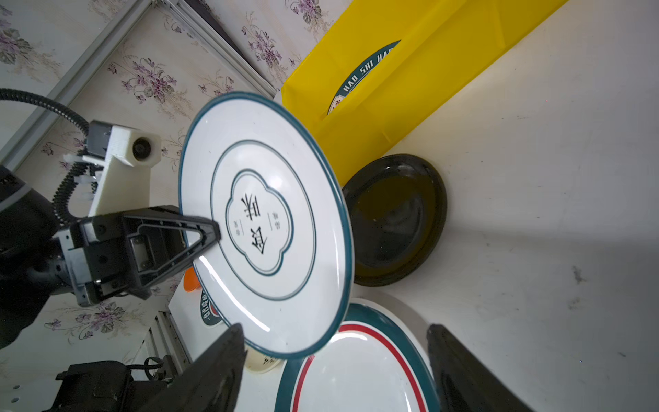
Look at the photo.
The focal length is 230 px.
1. Estimate how far the bright yellow rectangular plastic bin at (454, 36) sits to the left or right of the gripper tips. (in centimeters) No need to be exact.
12cm right
2. Estimate how far the thin-ringed plate at (257, 181) sits to the left or right of the gripper tips. (in centimeters) No need to be exact.
5cm left
3. Estimate how far the glossy black round plate at (394, 193) sits to the left or right of the gripper tips. (in centimeters) No need to be exact.
7cm right
